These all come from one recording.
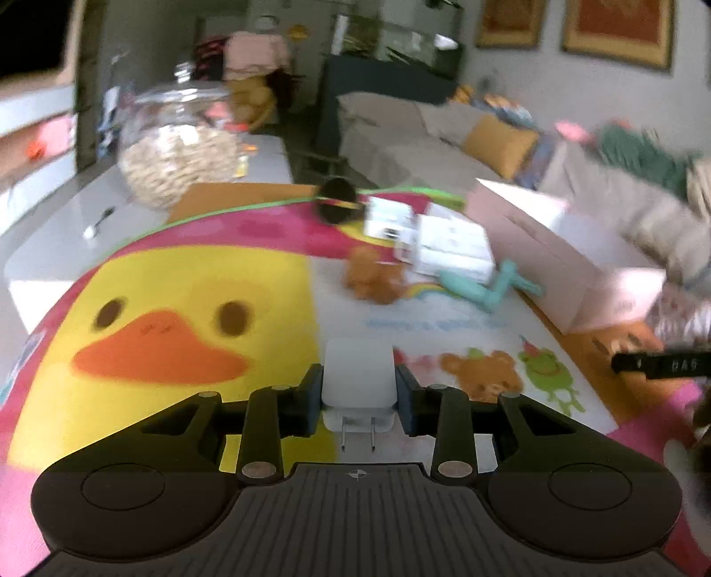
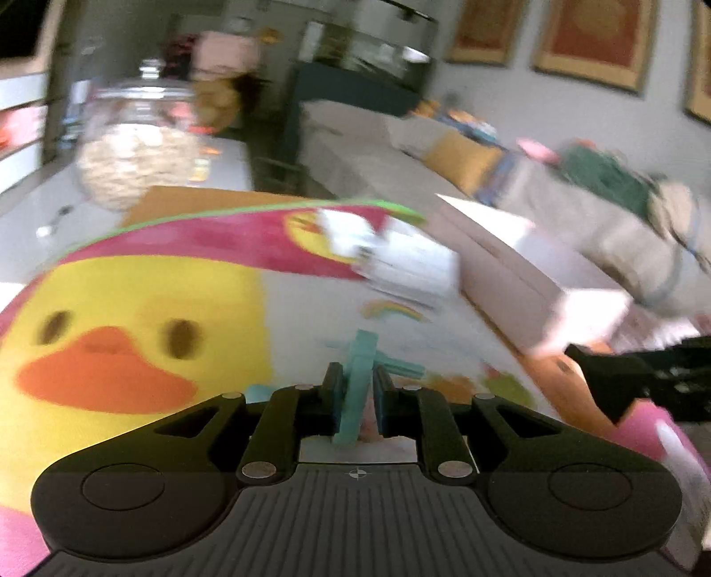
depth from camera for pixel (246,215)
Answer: 337mm.
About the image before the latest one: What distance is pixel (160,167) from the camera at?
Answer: 520mm.
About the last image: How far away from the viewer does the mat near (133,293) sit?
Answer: 181mm.
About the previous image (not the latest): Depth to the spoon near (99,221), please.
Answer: 507mm.
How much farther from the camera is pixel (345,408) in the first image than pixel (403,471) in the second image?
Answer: 58mm.
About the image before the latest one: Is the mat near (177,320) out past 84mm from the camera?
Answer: Yes.
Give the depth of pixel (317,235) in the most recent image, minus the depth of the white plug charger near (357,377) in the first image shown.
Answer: 210mm.
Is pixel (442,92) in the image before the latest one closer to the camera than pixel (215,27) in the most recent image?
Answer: Yes.
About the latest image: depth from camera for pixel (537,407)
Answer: 206mm.
